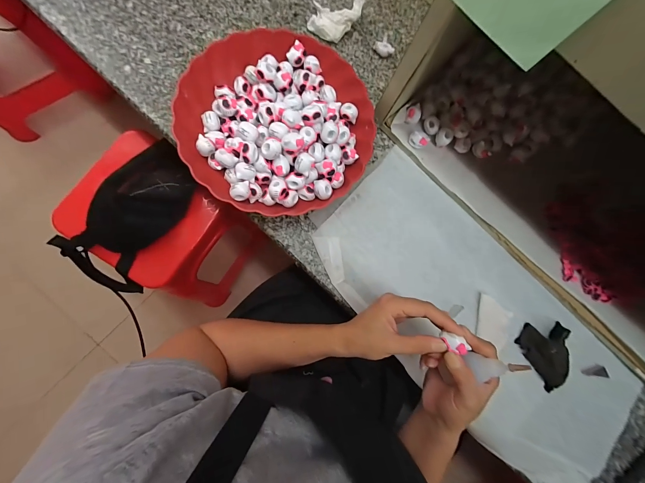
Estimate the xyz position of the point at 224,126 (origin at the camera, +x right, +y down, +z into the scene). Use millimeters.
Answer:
(-127, -150, 357)

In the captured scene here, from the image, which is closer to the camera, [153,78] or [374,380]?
[153,78]

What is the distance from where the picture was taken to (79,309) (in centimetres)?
144.1

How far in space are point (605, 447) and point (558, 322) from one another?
0.20m

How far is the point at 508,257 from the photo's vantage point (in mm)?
416

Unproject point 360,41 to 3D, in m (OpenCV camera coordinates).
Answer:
(0.059, -0.314, 0.431)

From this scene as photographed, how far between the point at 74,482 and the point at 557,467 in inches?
22.21

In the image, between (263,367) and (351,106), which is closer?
(263,367)

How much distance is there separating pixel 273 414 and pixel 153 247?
517mm

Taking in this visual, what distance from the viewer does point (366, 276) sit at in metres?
0.38

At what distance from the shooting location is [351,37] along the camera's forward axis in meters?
0.43

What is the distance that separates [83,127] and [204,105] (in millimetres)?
1237

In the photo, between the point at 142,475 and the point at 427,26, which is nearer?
the point at 142,475

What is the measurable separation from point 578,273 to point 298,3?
595 millimetres

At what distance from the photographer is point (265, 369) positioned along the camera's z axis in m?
0.33

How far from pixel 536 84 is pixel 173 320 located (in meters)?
1.15

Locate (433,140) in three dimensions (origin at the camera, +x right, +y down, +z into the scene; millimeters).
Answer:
(161, -146, 398)

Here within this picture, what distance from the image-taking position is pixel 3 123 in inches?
40.35

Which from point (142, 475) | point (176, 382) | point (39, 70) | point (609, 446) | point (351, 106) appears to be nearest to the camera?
point (142, 475)

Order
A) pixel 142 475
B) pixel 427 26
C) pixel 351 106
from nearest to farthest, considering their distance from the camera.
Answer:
pixel 142 475, pixel 427 26, pixel 351 106

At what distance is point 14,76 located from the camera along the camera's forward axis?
124.7cm

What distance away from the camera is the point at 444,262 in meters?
0.40

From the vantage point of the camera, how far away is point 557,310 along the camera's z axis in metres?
0.43
